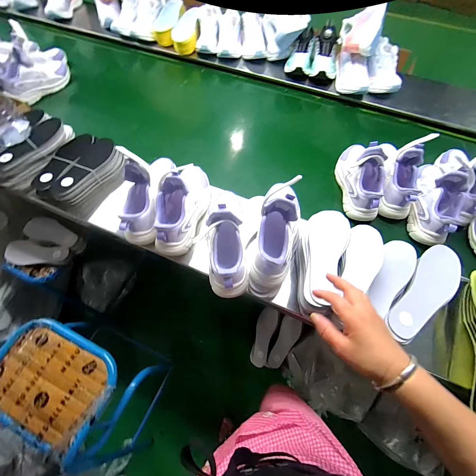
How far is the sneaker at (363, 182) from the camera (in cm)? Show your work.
Opposite edges: (362, 145), (356, 221)
Physical size across the line of sight ~ 20.3 cm
Size in pixels = sqrt((362 - 356)**2 + (221 - 145)**2) = 76 px
Focal length ~ 250 px
Depth = focal length * physical size / size in pixels = 250 * 20.3 / 76 = 66.8 cm
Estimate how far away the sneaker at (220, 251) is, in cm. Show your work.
Opposite edges: (220, 193), (229, 298)
Physical size across the line of sight ~ 21.8 cm
Size in pixels = sqrt((229 - 220)**2 + (298 - 193)**2) = 105 px
Depth = focal length * physical size / size in pixels = 250 * 21.8 / 105 = 51.9 cm
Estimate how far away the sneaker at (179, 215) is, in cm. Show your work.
Opposite edges: (191, 163), (173, 256)
Physical size across the line of sight ~ 22.1 cm
Size in pixels = sqrt((191 - 173)**2 + (256 - 163)**2) = 95 px
Depth = focal length * physical size / size in pixels = 250 * 22.1 / 95 = 58.2 cm
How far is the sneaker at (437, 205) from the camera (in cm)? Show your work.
Opposite edges: (446, 171), (426, 245)
Physical size across the line of sight ~ 19.7 cm
Size in pixels = sqrt((446 - 426)**2 + (245 - 171)**2) = 77 px
Depth = focal length * physical size / size in pixels = 250 * 19.7 / 77 = 64.0 cm
